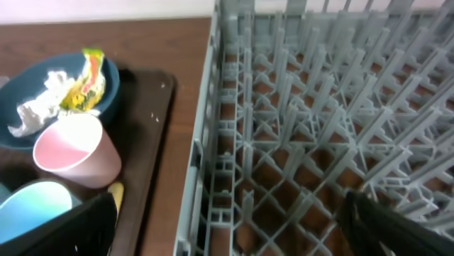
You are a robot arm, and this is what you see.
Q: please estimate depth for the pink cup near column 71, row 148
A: 294mm.
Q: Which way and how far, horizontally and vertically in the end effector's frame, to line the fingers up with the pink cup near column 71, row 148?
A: Left by 199mm / down by 77mm.
